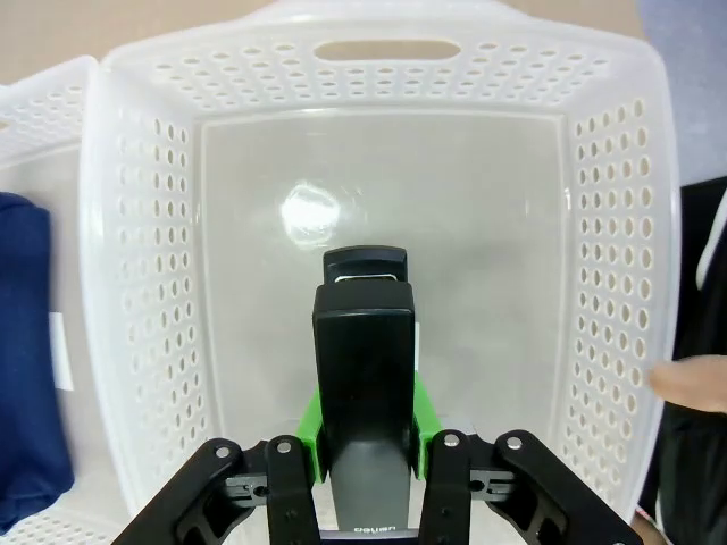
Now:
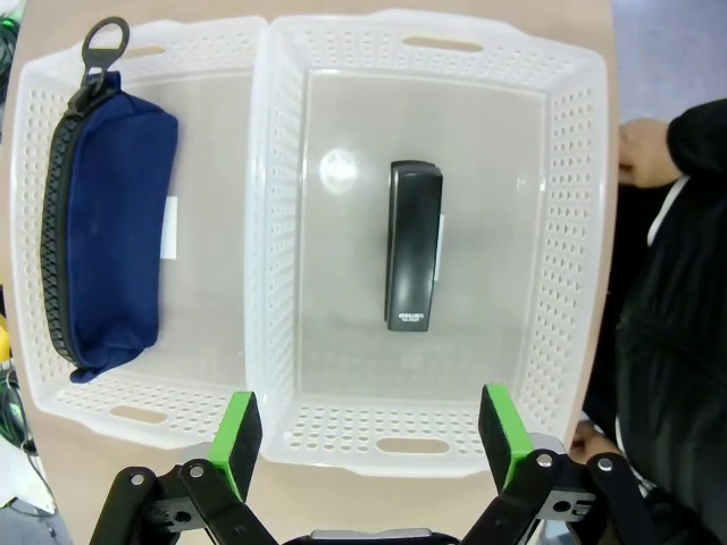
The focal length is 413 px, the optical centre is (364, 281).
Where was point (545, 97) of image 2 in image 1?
[563, 117]
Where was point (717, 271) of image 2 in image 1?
out of view
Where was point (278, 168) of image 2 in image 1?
[145, 290]
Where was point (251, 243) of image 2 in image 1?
[112, 417]
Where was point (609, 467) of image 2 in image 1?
on the gripper
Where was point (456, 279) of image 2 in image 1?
[442, 411]
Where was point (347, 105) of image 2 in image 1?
[257, 166]
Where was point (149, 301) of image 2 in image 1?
[54, 441]
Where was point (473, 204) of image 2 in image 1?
[461, 302]
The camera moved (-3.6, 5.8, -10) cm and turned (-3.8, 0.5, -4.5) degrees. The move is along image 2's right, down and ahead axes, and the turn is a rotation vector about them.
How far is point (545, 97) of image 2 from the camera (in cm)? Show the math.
Match in image 1: (563, 117)
Lens distortion: too large to triangulate
Depth ≈ 27.4 cm
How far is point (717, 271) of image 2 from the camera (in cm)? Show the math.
Match in image 1: out of view, so can't triangulate
Depth ≈ 25.9 cm
